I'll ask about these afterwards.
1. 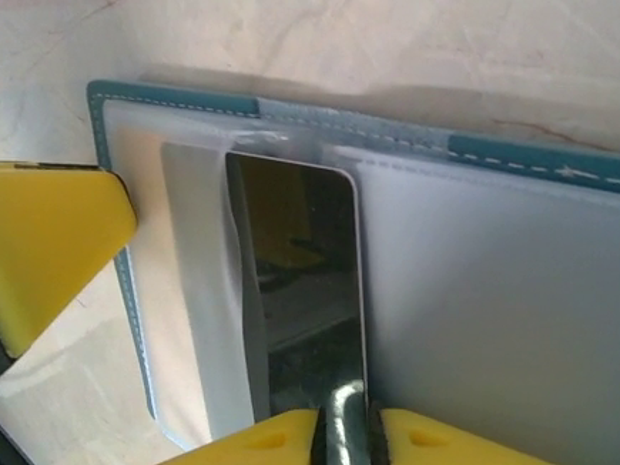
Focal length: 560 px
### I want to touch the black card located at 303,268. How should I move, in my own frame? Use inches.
0.3 inches left, 0.8 inches up and 0.9 inches forward

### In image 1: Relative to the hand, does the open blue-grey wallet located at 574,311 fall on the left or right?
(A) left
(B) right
(B)

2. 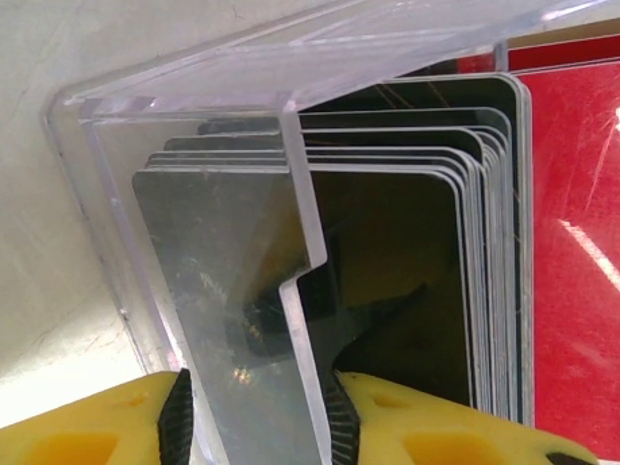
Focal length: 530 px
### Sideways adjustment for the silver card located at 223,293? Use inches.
0.2 inches left

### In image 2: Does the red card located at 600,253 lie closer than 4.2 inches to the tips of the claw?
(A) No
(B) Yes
(B)

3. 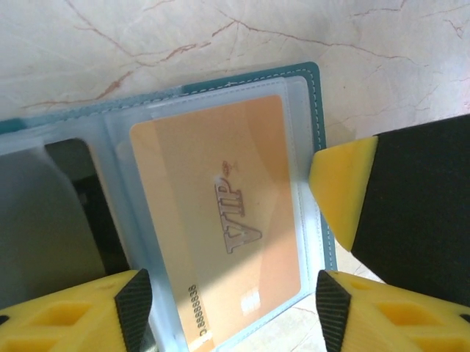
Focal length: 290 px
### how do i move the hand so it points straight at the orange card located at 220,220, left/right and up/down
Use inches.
0.2 inches left and 0.6 inches up

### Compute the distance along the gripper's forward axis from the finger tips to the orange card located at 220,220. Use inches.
0.6 inches

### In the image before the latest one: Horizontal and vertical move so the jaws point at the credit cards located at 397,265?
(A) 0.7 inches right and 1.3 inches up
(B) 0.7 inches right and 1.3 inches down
(A)

